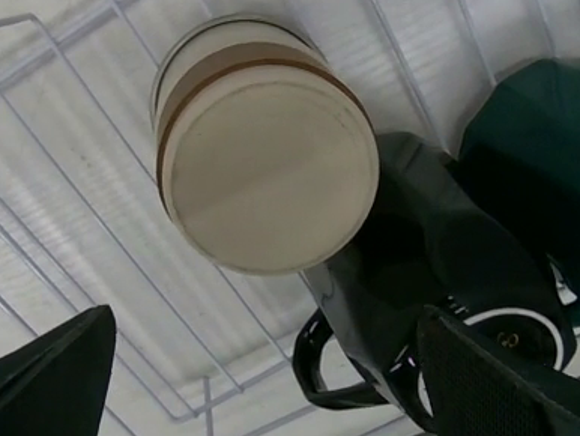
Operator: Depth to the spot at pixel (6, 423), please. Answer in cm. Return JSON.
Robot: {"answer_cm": 8.6}
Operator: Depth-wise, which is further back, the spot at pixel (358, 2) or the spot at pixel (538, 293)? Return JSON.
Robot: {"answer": "spot at pixel (358, 2)"}
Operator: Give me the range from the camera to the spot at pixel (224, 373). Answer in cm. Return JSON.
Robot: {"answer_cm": 33.1}
